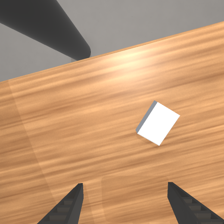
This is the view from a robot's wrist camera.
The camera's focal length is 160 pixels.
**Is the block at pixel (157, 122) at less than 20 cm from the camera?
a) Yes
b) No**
a

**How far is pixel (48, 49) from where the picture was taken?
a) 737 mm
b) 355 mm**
a

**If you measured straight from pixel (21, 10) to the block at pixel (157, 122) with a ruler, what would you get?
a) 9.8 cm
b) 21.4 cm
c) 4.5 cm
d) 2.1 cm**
b

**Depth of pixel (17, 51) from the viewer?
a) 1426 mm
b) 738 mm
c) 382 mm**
b

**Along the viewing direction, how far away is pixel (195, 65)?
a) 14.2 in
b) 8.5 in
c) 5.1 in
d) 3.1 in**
c

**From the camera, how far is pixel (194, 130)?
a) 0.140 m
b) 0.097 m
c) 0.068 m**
a

